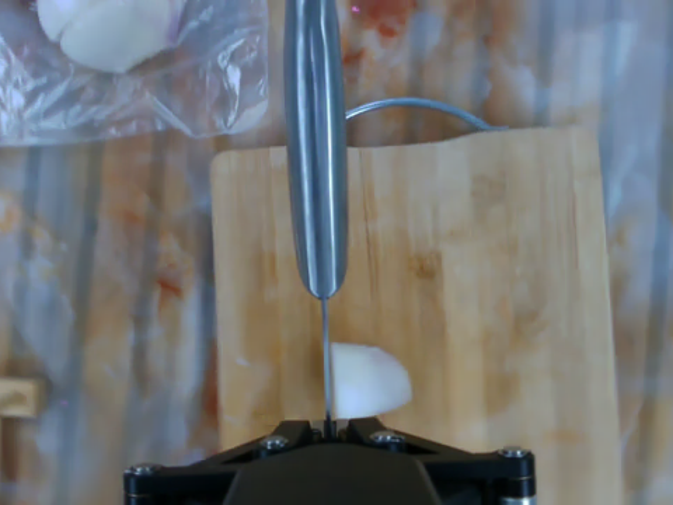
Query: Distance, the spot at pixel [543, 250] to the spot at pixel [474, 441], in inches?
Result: 4.7 inches or so.
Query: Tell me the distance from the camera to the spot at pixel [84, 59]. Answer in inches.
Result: Close to 15.5 inches.
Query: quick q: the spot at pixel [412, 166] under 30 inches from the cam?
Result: yes
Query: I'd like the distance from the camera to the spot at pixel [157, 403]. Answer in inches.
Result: Somewhere near 15.6 inches.
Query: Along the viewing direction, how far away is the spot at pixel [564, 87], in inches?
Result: Close to 15.7 inches.
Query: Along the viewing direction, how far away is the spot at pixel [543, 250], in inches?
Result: Maybe 14.8 inches.
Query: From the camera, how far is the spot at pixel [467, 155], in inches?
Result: Approximately 15.0 inches.
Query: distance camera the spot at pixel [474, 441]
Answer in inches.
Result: 14.7 inches, roughly.
